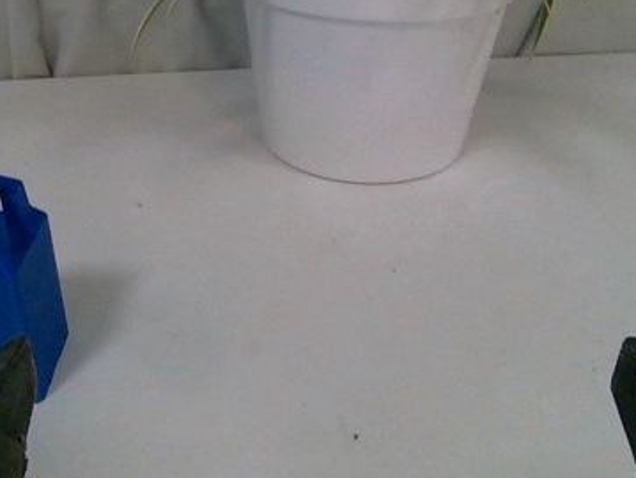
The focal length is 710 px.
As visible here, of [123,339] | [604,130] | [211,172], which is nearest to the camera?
[123,339]

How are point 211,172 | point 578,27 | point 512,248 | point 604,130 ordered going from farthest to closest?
point 578,27
point 604,130
point 211,172
point 512,248

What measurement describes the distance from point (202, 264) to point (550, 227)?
203 millimetres

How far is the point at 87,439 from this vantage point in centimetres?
27.7

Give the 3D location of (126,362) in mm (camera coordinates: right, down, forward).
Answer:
(-86, 55, 313)

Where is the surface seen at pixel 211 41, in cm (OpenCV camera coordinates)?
(-9.2, -17.0, 59.3)

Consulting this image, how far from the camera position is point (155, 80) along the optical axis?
0.592 meters

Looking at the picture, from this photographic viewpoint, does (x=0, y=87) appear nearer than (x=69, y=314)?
No

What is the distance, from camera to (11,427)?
88mm

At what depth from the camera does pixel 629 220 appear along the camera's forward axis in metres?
0.436

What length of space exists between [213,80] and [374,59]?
242mm

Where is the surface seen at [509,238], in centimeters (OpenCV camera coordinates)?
(10.8, -0.1, 41.3)

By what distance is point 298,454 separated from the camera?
279mm

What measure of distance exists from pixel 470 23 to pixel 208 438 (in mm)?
257

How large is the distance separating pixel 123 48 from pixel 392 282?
34.3cm

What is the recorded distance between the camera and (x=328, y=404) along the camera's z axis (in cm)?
30.1

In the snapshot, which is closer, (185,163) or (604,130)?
(185,163)

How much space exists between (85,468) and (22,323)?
6.1 cm

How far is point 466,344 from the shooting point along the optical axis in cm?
33.7

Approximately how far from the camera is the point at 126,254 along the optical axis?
380 mm

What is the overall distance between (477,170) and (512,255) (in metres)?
0.098

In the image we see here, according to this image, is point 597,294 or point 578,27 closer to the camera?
point 597,294

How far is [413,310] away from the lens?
1.162 ft
